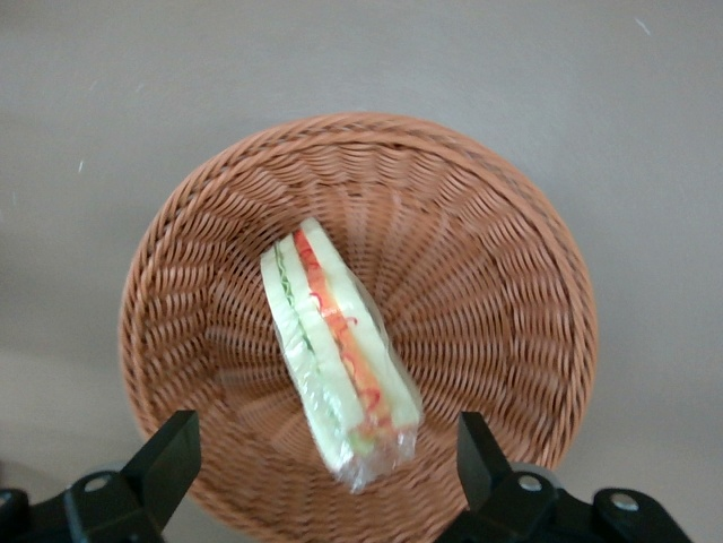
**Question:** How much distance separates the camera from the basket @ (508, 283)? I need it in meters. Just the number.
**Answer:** 0.290

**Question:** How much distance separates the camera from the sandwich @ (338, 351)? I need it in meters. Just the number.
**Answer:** 0.221

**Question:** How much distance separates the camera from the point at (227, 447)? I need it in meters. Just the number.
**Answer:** 0.314

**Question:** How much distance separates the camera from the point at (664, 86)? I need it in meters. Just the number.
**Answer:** 0.279

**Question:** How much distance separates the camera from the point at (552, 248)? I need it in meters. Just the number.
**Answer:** 0.252

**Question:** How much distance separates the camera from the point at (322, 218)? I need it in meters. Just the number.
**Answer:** 0.291

